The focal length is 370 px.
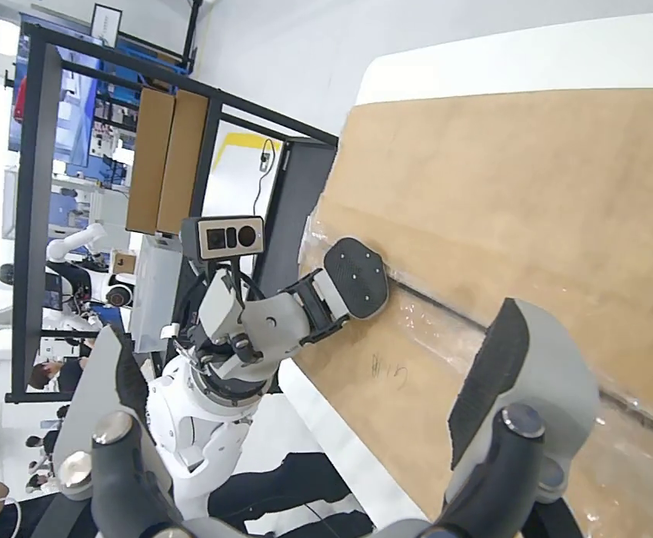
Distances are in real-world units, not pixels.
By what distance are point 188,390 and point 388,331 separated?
18.4cm

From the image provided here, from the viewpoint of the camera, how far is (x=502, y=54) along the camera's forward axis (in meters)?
0.407

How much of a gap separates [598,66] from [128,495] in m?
0.432

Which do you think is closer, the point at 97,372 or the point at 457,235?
the point at 97,372

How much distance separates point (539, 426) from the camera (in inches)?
2.54

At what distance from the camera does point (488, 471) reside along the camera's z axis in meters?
0.062

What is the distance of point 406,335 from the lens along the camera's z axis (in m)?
0.251

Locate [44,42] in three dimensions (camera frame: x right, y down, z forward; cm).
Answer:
(-49.0, -39.1, 62.6)

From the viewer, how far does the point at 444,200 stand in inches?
9.31

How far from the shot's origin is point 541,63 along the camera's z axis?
1.200 ft

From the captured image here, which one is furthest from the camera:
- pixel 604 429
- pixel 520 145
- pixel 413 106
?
pixel 413 106

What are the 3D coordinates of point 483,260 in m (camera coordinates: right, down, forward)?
(0.086, -0.002, 0.207)

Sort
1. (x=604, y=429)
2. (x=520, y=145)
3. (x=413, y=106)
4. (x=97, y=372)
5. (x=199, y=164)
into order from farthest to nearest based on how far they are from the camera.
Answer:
(x=199, y=164) → (x=413, y=106) → (x=520, y=145) → (x=604, y=429) → (x=97, y=372)

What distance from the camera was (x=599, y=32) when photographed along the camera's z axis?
1.055 feet

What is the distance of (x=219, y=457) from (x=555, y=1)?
1264 mm

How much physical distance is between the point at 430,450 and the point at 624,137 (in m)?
0.192

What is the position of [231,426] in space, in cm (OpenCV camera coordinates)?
(-9.5, 15.7, 35.5)

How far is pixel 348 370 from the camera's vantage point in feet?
0.964

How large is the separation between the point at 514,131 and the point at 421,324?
0.412ft

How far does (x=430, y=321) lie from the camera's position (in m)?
0.235

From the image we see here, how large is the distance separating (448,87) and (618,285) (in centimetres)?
39.0

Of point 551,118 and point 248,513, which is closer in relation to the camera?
point 551,118
